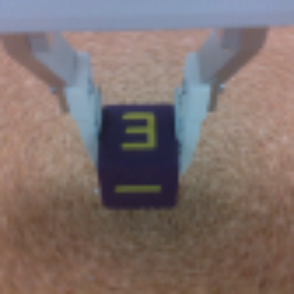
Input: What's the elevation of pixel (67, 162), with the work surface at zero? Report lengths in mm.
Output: 0mm
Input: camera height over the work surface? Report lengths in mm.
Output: 182mm
